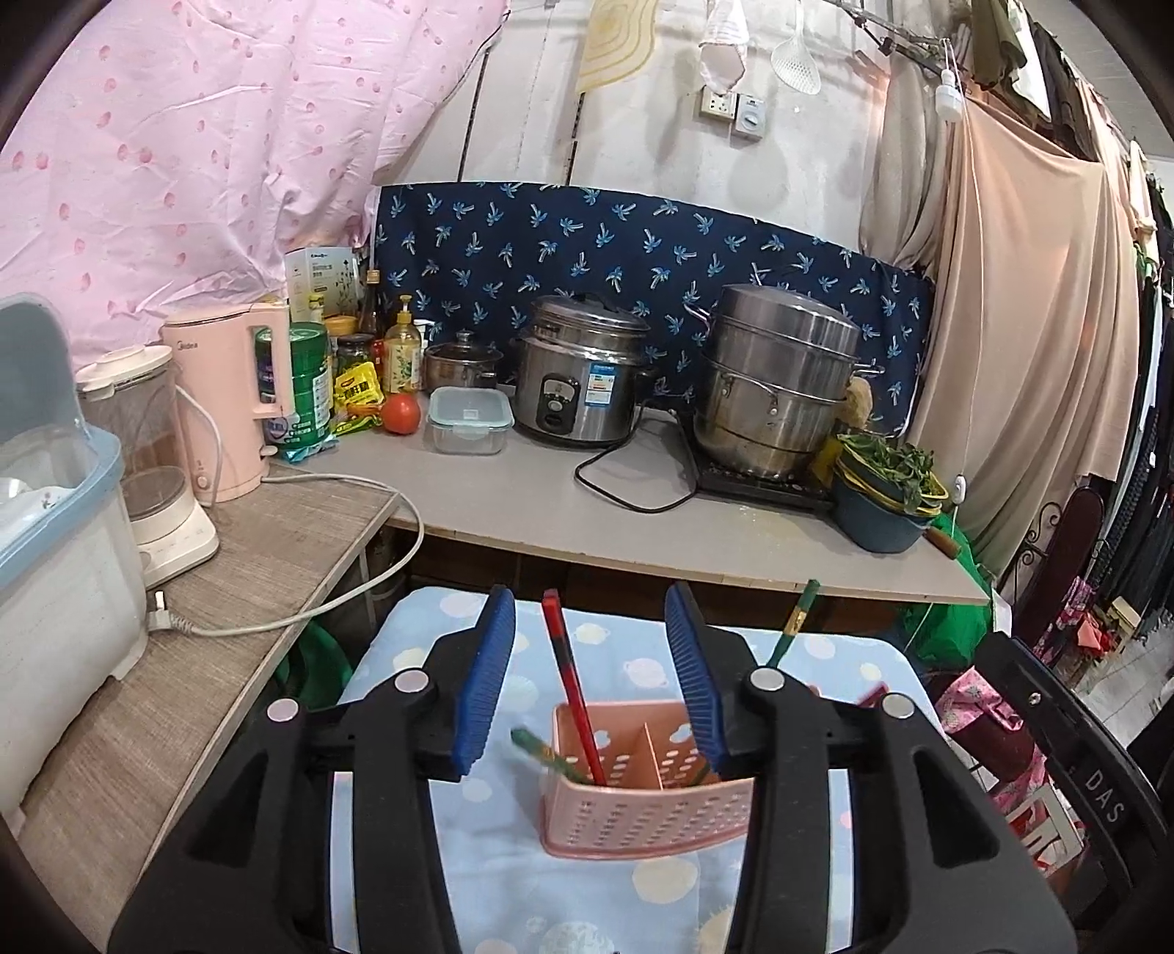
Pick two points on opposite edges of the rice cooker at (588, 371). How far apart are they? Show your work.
True span: about 26.6 cm
Edge pixels: (518, 367), (655, 375)
Apparent span = sqrt((655 - 518)^2 + (375 - 367)^2) = 137 px
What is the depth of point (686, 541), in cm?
63.0
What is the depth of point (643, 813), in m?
0.212
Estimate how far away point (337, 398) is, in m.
0.793
